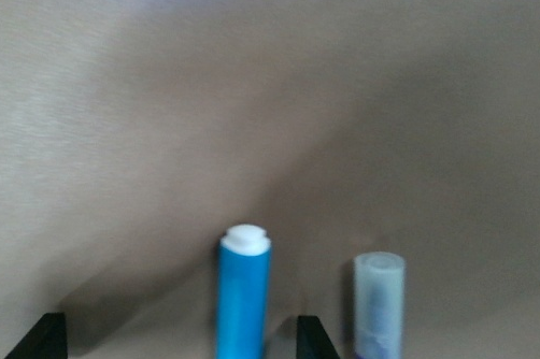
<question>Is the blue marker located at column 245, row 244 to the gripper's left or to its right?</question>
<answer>Should be right.</answer>
